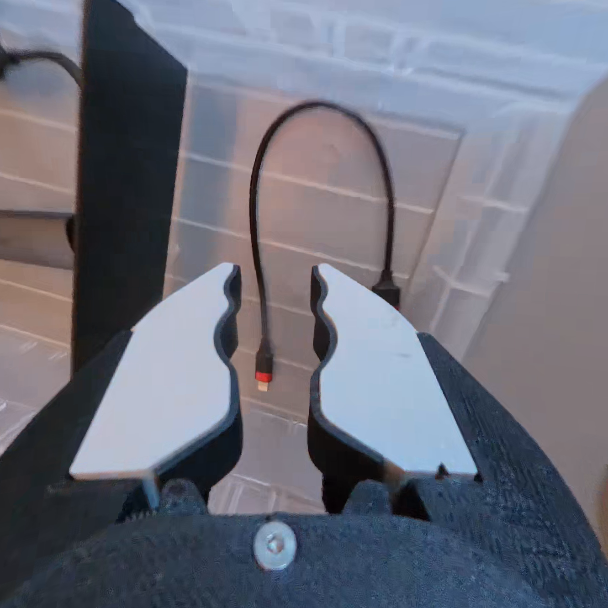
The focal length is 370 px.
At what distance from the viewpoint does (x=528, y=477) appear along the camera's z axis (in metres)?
0.067

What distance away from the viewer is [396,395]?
7.9 centimetres

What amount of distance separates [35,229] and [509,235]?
0.669 ft

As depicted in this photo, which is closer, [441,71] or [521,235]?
[441,71]

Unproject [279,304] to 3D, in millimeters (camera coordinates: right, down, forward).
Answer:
(-15, 0, 211)

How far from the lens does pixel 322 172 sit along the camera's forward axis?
0.603 feet

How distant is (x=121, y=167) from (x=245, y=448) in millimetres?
162

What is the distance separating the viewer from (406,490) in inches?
2.56

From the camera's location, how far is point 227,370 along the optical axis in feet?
0.268

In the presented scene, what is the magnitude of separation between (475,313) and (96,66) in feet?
0.522

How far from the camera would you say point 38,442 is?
64 millimetres

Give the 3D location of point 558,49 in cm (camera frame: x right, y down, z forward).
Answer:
(6.0, -6.1, 9.1)

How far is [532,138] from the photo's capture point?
0.413 feet

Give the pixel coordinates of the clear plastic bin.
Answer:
[456,83]

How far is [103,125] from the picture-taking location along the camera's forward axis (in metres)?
0.121

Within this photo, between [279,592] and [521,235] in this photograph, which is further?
[521,235]
